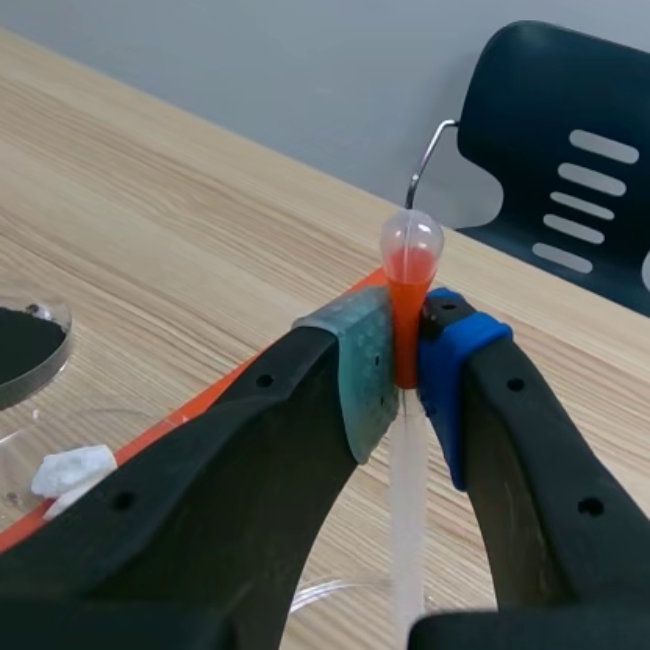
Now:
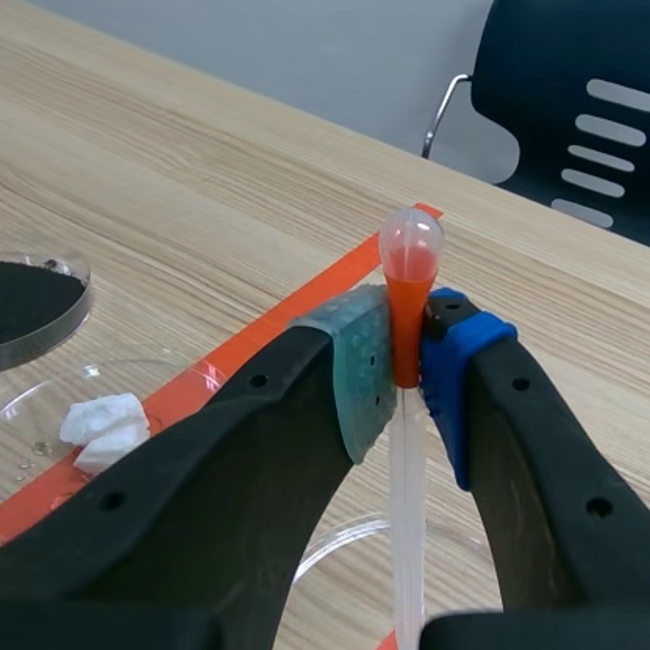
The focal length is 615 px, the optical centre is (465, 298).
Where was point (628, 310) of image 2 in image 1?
[597, 369]
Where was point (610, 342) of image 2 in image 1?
[577, 402]
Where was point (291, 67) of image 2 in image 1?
[282, 105]
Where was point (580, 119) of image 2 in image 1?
[562, 167]
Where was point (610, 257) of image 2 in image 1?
[582, 314]
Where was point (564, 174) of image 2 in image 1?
[546, 219]
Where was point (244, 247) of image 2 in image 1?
[225, 296]
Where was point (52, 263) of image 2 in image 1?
[34, 308]
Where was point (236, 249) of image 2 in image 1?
[217, 298]
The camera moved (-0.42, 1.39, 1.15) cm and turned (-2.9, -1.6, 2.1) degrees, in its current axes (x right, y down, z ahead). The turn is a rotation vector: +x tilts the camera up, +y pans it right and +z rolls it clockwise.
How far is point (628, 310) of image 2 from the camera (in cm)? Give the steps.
Match in image 1: (597, 369)
Lens distortion: small
Without the rotation = (597, 369) rotated by (2.9, 1.6, -2.1) degrees = (616, 333)
Shift in y = 333 - 310 = 23 px
Pixels from centre = 333 - 298 = 35 px
Depth = (focal length × move down - pixels from centre × move ahead) / shift = (615 × 1.39 - 35 × 1.15) / 23 = (854.85 - 40.25) / 23 = 814.6 / 23 = 35.4 cm
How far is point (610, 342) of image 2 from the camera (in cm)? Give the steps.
Match in image 1: (577, 402)
Lens distortion: small
Without the rotation = (577, 402) rotated by (2.9, 1.6, -2.1) degrees = (597, 366)
Shift in y = 366 - 342 = 24 px
Pixels from centre = 366 - 298 = 68 px
Depth = (focal length × move down - pixels from centre × move ahead) / shift = (615 × 1.39 - 68 × 1.15) / 24 = (854.85 - 78.2) / 24 = 776.65 / 24 = 32.4 cm
